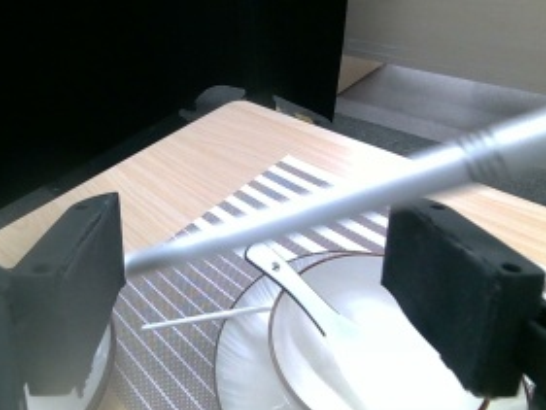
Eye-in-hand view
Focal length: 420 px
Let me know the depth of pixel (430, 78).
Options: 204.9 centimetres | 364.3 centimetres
204.9 centimetres
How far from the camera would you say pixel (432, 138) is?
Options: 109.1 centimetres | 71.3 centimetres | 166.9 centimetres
166.9 centimetres
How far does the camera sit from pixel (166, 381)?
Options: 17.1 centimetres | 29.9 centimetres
29.9 centimetres
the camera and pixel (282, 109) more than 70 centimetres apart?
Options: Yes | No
Yes
